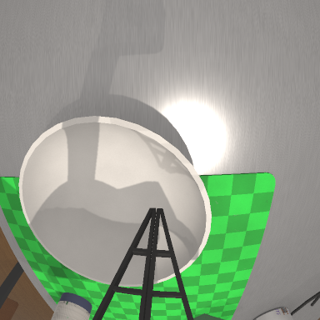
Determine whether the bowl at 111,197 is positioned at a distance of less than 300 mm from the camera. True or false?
true
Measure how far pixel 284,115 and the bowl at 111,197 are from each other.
I'd say 148 mm.
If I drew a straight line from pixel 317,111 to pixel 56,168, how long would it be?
Just about 209 mm.
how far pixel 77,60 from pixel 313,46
roughly 184 mm
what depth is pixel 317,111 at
It's about 120 mm away.
